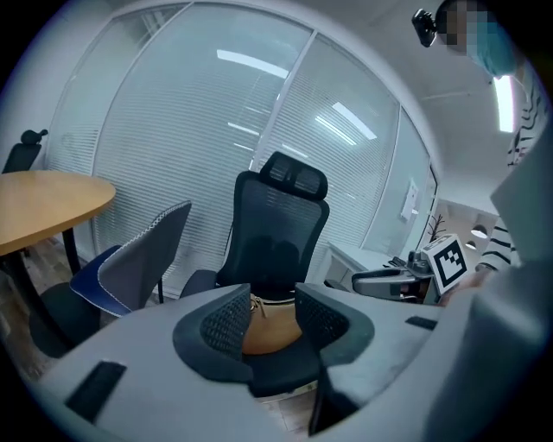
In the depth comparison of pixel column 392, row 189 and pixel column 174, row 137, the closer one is pixel column 174, row 137.
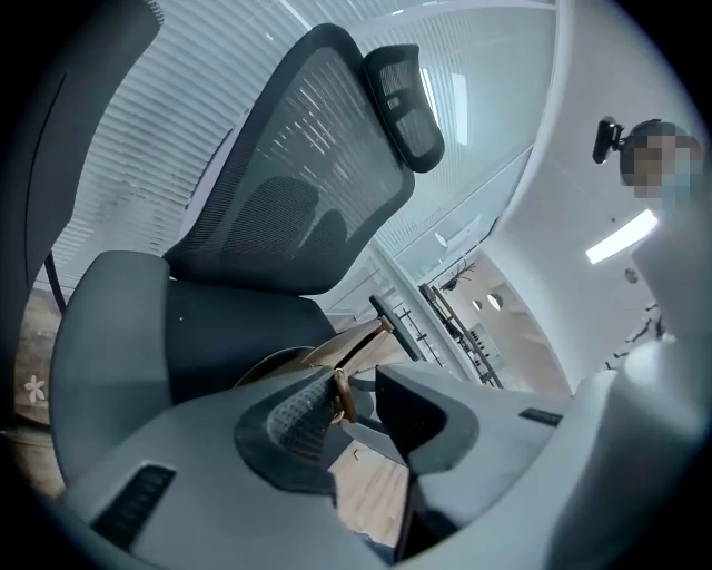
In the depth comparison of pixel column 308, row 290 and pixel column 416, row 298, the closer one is pixel column 308, row 290.
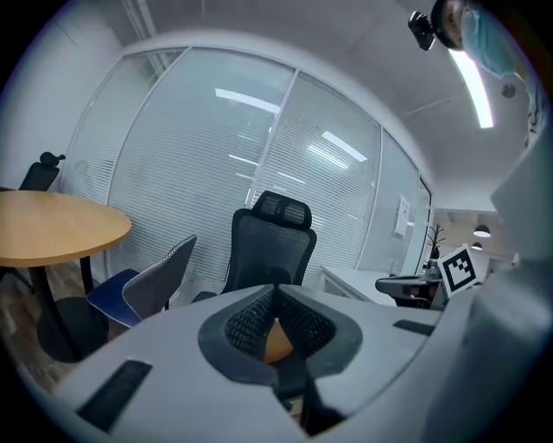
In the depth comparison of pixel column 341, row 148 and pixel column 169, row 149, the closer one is pixel column 169, row 149.
